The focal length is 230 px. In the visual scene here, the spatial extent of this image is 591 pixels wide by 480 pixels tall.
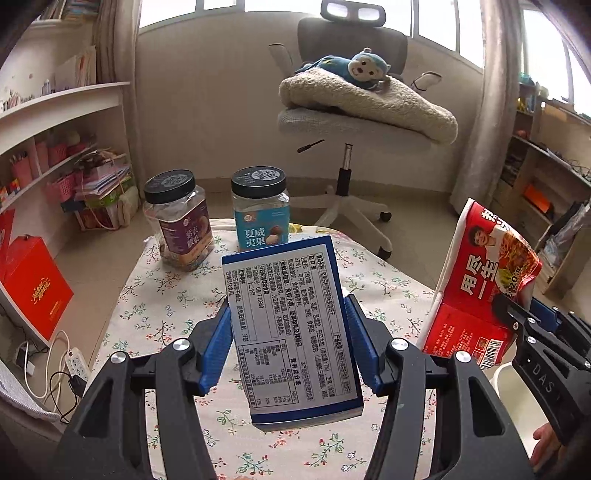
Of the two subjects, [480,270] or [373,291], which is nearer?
[480,270]

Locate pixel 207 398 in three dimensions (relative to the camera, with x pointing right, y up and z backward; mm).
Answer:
(-105, -192, -223)

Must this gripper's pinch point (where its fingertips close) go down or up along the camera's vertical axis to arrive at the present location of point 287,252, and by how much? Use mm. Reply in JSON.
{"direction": "up", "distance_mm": 31}

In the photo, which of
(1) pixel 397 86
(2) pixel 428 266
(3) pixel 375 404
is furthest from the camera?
(2) pixel 428 266

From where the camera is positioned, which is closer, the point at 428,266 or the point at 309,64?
the point at 309,64

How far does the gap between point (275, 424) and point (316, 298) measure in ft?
0.214

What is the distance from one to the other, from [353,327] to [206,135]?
1.248 m

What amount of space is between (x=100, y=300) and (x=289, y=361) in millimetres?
885

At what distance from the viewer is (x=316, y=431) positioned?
20.0cm

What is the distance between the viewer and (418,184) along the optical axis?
1.306 metres

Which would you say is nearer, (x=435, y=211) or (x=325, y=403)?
(x=325, y=403)

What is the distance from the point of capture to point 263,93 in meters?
0.962

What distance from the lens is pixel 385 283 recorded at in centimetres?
39.6

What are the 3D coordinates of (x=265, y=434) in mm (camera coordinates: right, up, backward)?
(-29, -219, -195)

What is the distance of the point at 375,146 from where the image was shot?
57.7 cm

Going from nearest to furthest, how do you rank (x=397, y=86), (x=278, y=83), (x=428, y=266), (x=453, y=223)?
(x=397, y=86)
(x=428, y=266)
(x=278, y=83)
(x=453, y=223)

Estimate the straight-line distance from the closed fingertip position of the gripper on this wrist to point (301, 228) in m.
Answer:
0.389

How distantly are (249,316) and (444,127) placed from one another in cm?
71.6

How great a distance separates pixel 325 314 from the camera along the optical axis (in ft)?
0.328

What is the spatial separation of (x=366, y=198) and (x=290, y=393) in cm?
134.0

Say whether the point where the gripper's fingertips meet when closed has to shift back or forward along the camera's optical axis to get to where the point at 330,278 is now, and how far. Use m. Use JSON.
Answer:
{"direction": "back", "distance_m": 0.026}

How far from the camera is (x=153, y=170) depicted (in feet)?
3.679

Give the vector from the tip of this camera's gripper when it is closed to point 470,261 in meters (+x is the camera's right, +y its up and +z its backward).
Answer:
(0.148, 0.021, -0.013)

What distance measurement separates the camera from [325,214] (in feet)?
2.886

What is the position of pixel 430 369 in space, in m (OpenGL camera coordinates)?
(0.050, -0.045, -0.062)

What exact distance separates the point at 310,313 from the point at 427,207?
150.2 cm

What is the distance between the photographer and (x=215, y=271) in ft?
1.309
